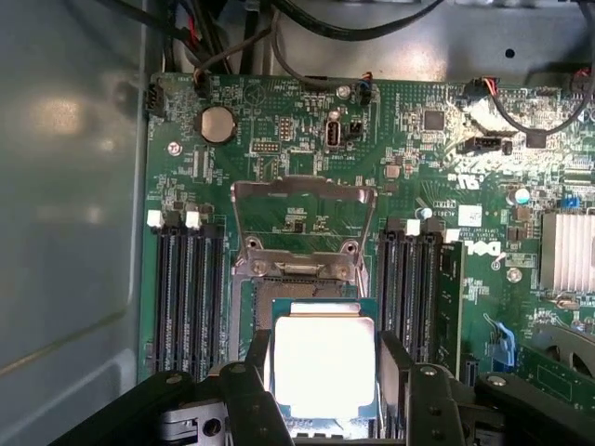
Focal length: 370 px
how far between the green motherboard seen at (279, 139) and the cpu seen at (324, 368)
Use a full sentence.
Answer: distance from the green motherboard seen at (279, 139) to the cpu seen at (324, 368) is roughly 5 inches
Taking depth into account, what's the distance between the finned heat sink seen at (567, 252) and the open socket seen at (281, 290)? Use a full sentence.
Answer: The open socket seen at (281, 290) lies at a distance from the finned heat sink seen at (567, 252) of about 6 inches.
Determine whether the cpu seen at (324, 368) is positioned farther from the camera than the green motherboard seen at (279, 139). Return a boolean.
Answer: False
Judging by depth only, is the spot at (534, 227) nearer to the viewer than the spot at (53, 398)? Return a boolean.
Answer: False
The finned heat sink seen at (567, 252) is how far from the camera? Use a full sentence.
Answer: The depth of the finned heat sink seen at (567, 252) is 8 inches.
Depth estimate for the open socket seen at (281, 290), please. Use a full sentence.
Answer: The open socket seen at (281, 290) sits 8 inches from the camera.
